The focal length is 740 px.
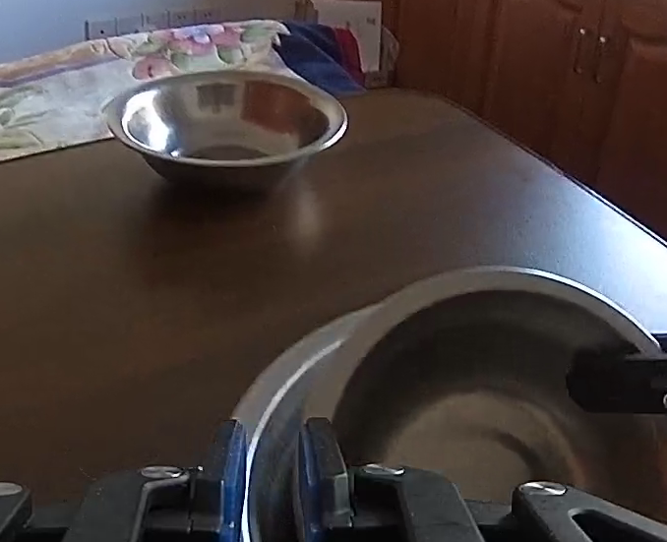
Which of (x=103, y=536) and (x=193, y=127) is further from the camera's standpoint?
(x=193, y=127)

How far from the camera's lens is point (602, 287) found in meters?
0.36

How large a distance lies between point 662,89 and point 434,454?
50.92 inches

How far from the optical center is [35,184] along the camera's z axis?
393mm

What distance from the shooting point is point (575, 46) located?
1.44 m

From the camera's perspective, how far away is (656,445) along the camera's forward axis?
0.636 feet

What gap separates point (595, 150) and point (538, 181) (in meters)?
1.12

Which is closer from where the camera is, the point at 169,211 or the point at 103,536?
the point at 103,536

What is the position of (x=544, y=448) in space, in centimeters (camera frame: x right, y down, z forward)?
(6.3, 5.2, 20.7)

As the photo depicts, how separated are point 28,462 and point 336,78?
1.16 m

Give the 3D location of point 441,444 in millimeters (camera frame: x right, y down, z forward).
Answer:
(31, 49, 201)

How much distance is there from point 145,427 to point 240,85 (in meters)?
0.26

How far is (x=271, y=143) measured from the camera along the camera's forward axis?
0.44 meters

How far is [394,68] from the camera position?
202.3 cm

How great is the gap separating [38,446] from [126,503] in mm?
174

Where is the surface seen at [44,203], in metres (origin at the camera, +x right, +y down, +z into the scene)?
(-0.157, -0.037, 0.376)

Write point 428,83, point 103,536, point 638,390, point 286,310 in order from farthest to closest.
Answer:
point 428,83, point 286,310, point 638,390, point 103,536

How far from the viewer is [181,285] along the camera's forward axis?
327 mm

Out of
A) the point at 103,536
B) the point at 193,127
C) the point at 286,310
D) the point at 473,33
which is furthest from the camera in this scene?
the point at 473,33

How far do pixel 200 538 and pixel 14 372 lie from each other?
0.681 ft

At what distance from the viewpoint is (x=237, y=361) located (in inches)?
11.38

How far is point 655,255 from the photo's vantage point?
38.8 centimetres

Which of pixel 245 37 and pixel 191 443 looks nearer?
pixel 191 443
